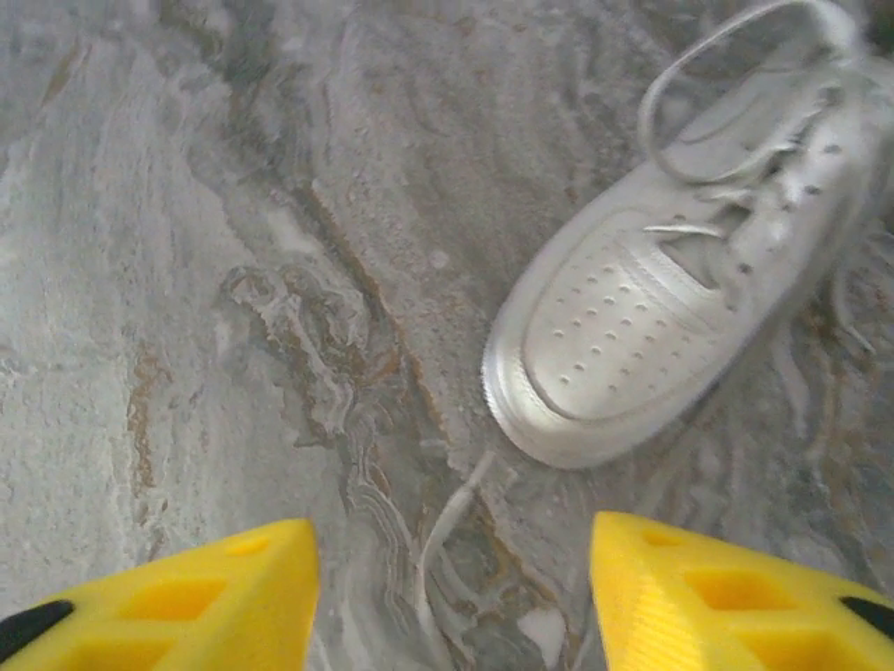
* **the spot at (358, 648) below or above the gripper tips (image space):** below
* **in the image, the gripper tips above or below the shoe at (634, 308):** below
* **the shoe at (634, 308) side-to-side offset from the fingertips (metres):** right by 0.070
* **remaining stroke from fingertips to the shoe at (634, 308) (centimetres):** 12.2
